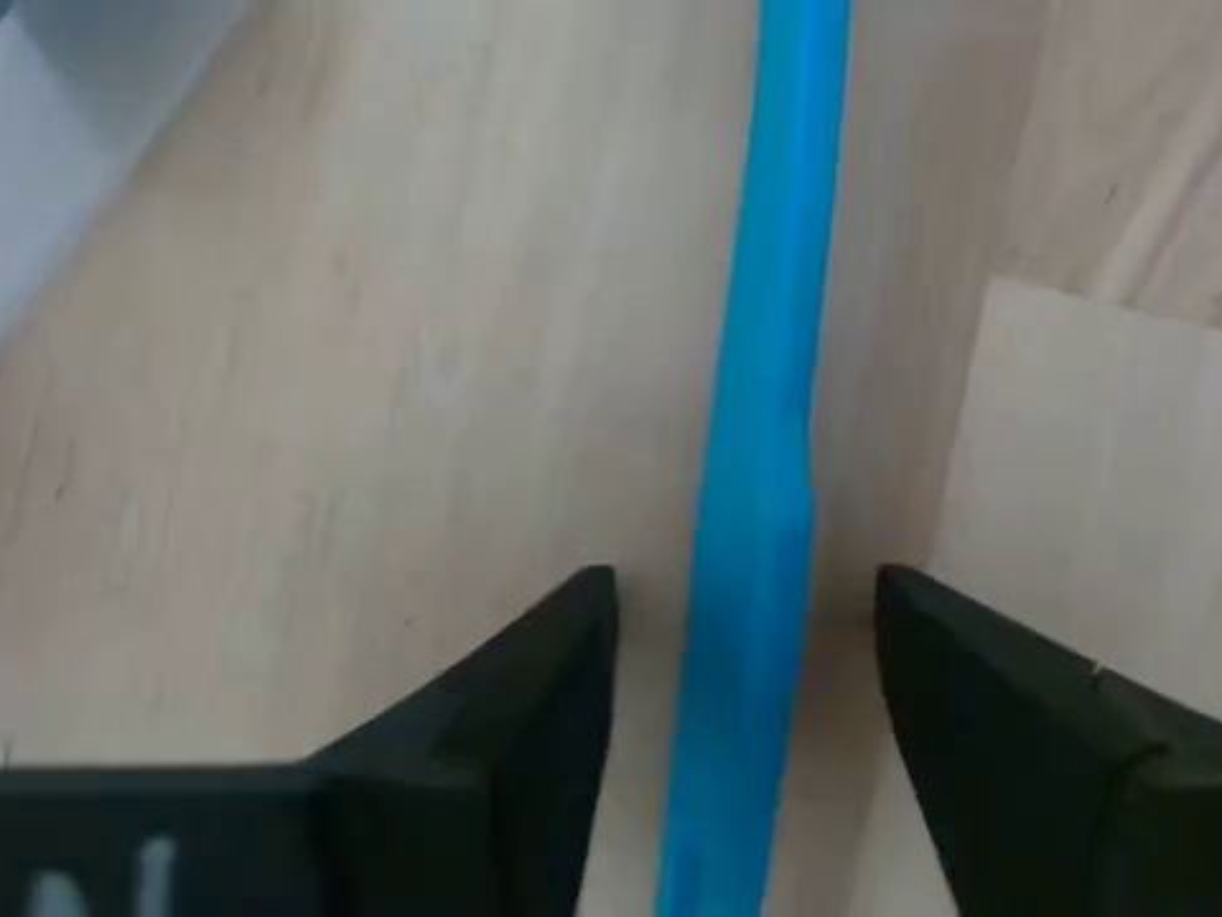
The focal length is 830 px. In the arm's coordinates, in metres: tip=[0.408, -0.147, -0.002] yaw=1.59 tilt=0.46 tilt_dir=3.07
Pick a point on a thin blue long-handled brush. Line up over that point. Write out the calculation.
Thin blue long-handled brush: pixel (762, 436)
Where the gripper would land: (752, 610)
Gap right in the image ≈ -0.001 m
Gap up in the image ≈ 0.021 m
Image right, in the arm's axes = (cos(yaw), sin(yaw)) = (cos(1.59), sin(1.59)) = (-0.019, 1.000)
Image up, in the arm's axes = (-sin(yaw), cos(yaw)) = (-1.000, -0.019)
Move = gap right × image right + gap up × image up = -0.001 × (-0.019, 1.000) + 0.021 × (-1.000, -0.019) = (-0.021, -0.001) m
Goal = tip + move = (0.408, -0.147) + (-0.021, -0.001) = (0.387, -0.148) m
Length of the move = √((-0.021)² + (-0.001)²) = 0.021 m
Lined up to begin with (within 0.02 m)? 0.021 ≥ 0.02, so no
